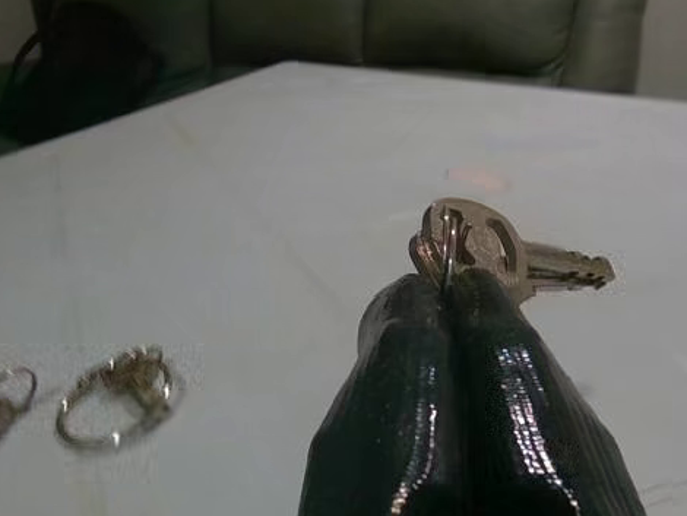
Query: Which is at less depth: the single silver key near <472, 244> or pixel <526, 339>?
Result: pixel <526, 339>
Query: Measure how far the single silver key near <472, 244> and pixel <227, 275> are from each other. Report lengths in inches. Leave out the unit.
Result: 8.2
Query: Distance from camera: which is greater, pixel <138, 336> or pixel <314, 461>?
Result: pixel <138, 336>
Query: Pixel <314, 461> and pixel <526, 339>: distance (inches)? Leave out the unit.
Result: 1.1
Query: Which one's nearer, pixel <122, 418> or pixel <227, 275>?
Result: pixel <122, 418>
Query: how far away is pixel <228, 353> from pixel <138, 336>
Report lengths in inches. Leave out the unit.
Result: 1.7
Query: Say which is nearer to the lens: pixel <228, 353> or pixel <483, 284>.
Result: pixel <483, 284>
Query: I need the actual distance from pixel <483, 284> to pixel <122, 418>, not the on-screen one. Report lengths in inches. Leave out the unit.
Result: 6.4
